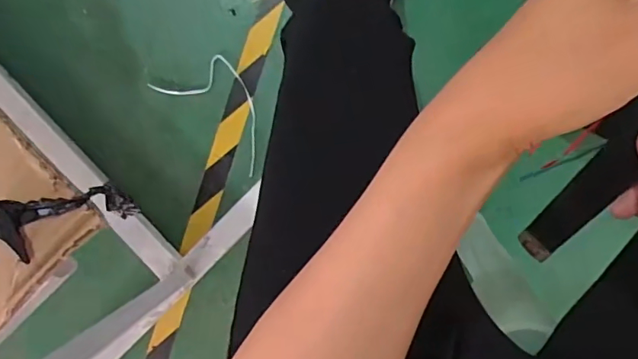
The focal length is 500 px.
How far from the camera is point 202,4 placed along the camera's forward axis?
2.821 ft

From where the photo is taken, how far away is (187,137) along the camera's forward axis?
870 mm

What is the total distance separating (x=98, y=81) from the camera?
2.765 feet

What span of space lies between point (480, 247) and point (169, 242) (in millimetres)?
535

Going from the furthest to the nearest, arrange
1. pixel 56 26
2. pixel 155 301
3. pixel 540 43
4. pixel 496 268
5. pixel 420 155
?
pixel 56 26, pixel 155 301, pixel 496 268, pixel 420 155, pixel 540 43

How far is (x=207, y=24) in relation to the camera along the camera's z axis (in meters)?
0.865

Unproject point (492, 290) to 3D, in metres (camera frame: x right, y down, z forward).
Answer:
(0.178, 0.113, 0.513)

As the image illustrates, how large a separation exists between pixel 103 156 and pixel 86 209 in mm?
645

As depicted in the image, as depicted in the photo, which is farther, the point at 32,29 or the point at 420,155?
the point at 32,29

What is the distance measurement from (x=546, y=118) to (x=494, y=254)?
450mm

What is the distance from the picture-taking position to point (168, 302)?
0.878m

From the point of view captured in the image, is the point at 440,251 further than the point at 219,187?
No

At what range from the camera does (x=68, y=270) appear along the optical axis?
29.7 cm

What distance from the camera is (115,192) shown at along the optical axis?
0.279 meters

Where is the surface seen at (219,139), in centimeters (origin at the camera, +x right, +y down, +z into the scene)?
(-17.4, -6.9, 87.2)

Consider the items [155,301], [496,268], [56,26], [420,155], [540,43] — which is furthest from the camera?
[56,26]

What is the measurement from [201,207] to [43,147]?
268 millimetres

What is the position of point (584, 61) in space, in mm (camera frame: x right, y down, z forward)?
(92, -41, 174)

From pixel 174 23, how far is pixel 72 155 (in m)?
0.284

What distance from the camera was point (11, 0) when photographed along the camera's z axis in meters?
0.821

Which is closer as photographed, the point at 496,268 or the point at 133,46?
the point at 496,268

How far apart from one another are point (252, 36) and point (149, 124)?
0.231 metres

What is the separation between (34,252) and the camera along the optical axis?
0.269m
